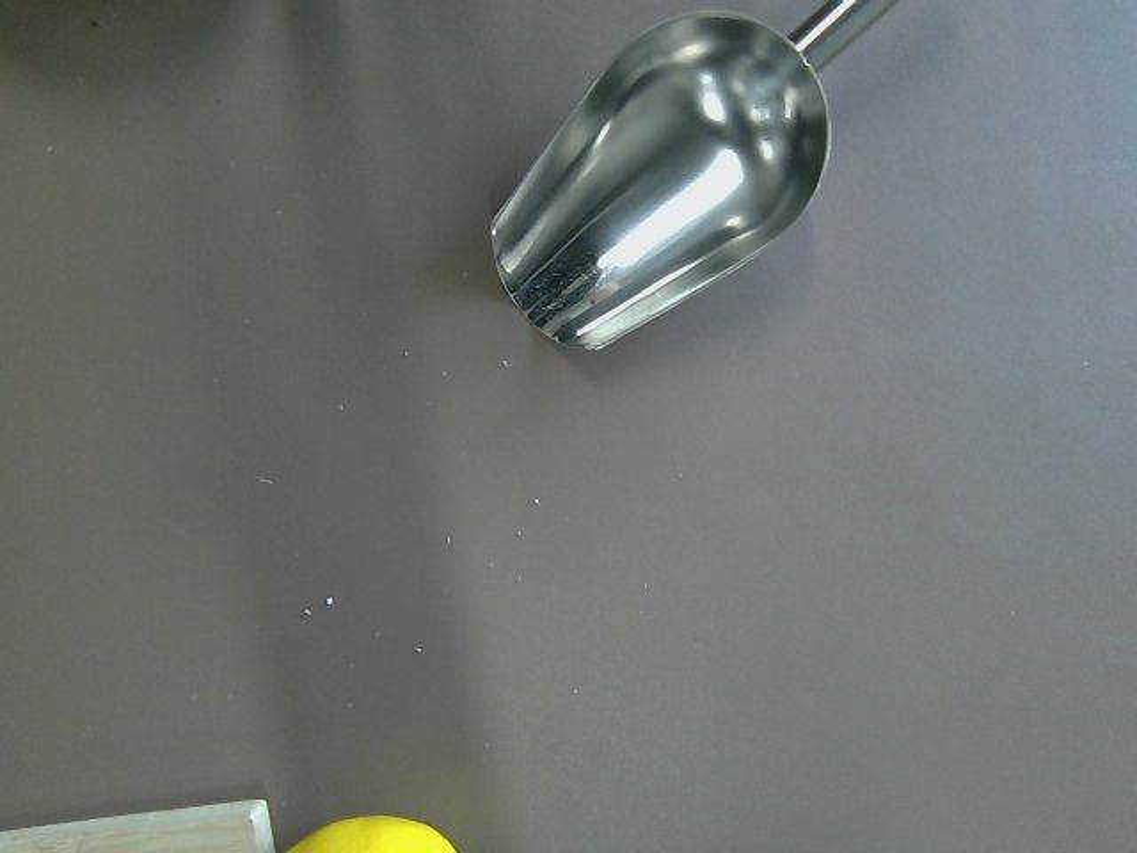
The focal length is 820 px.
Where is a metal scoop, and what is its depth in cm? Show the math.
Position in the image: (667, 176)
Opposite edges: (602, 75), (792, 224)
Size in pixels = √((792 - 602)² + (224 - 75)²) = 241 px
Real size ≈ 9.7 cm
Distance = focal length · real size / size in pixels = 820 · 9.7 / 241 = 33.0 cm
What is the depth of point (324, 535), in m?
0.368
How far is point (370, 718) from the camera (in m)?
0.370
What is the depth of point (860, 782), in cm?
37.1
